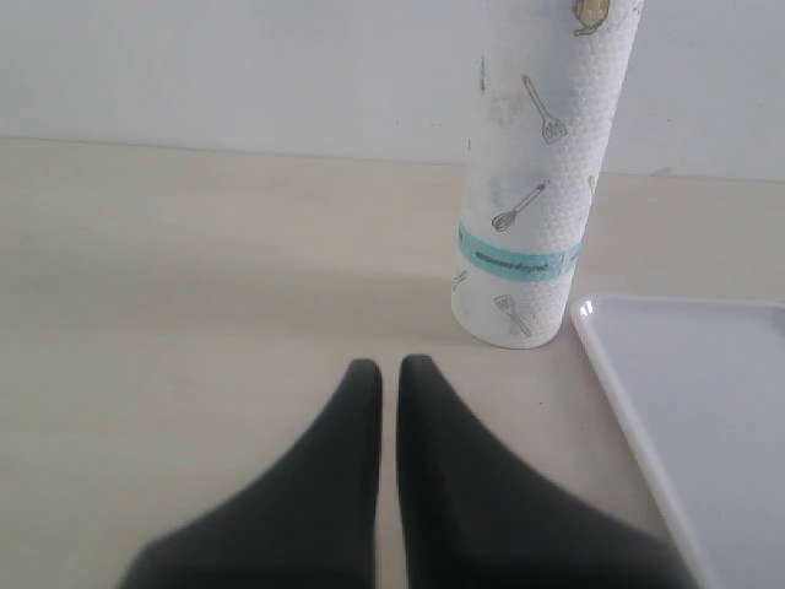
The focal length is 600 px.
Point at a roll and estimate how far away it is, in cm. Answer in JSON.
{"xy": [555, 60], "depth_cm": 31.2}
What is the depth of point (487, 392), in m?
0.385
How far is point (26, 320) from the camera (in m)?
0.414
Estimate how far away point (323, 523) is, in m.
0.061
